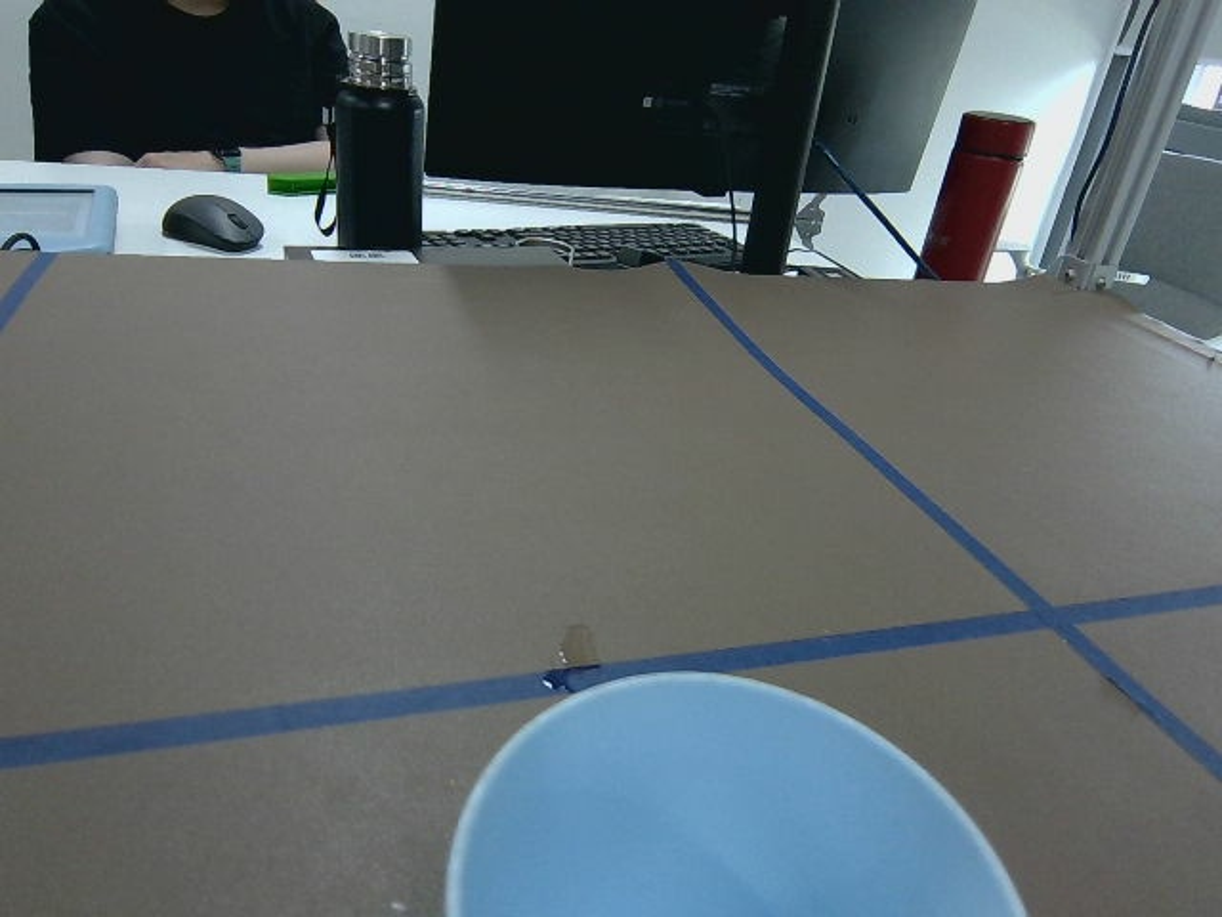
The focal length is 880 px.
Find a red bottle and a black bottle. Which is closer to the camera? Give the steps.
Red bottle: at (974, 190), depth: about 77.6 cm
Black bottle: at (379, 142), depth: about 68.9 cm
Compare the depths: 68.9 < 77.6
Answer: black bottle
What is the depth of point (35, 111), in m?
1.239
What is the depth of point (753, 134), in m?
0.766
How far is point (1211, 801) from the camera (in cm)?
25.3
